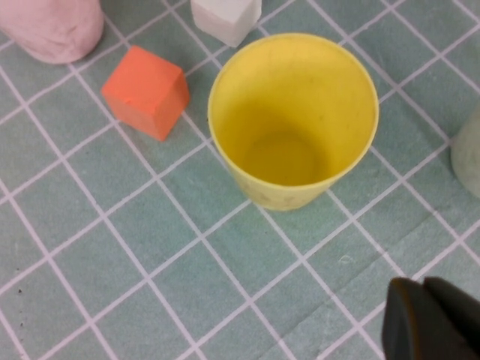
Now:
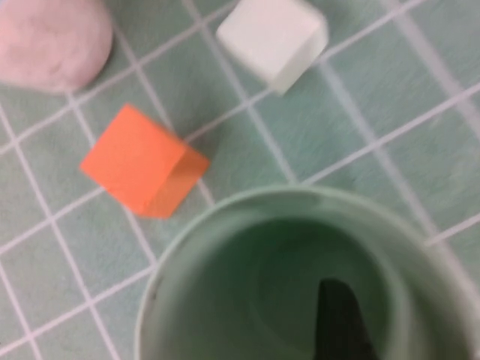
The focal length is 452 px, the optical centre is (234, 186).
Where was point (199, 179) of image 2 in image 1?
[183, 111]
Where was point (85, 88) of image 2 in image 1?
[83, 59]
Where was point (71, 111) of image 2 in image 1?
[74, 77]
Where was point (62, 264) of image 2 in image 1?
[76, 190]
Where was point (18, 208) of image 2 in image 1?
[32, 154]
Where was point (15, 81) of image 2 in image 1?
[42, 36]
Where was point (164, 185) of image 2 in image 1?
[166, 96]
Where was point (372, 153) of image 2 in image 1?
hidden
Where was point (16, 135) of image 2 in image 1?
[26, 99]
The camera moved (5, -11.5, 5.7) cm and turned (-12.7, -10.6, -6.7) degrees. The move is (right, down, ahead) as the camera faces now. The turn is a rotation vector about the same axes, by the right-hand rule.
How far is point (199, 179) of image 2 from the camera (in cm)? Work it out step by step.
In image 1: (183, 111)
Lens distortion: small
With the camera's turn undone = (183, 111) rotated by (12.7, 10.6, 6.7) degrees = (282, 2)
Parallax in y = 2 - 179 = -177 px
Pixels from centre = 2 - 186 = -184 px
Depth = (focal length * move down - pixels from centre * move ahead) / parallax = (452 * (-11.5) - (-184) * 5.7) / (-177) = (-5198 - (-1048.8)) / (-177) = -4149.2 / (-177) = 23.4 cm
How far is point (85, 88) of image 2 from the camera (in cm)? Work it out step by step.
In image 1: (83, 59)
Lens distortion: small
With the camera's turn undone = (83, 59) rotated by (12.7, 10.6, 6.7) degrees = (184, -63)
Parallax in y = -63 - 88 = -151 px
Pixels from centre = -63 - 186 = -249 px
Depth = (focal length * move down - pixels from centre * move ahead) / parallax = (452 * (-11.5) - (-249) * 5.7) / (-151) = (-5198 - (-1419.3)) / (-151) = -3778.7 / (-151) = 25.0 cm
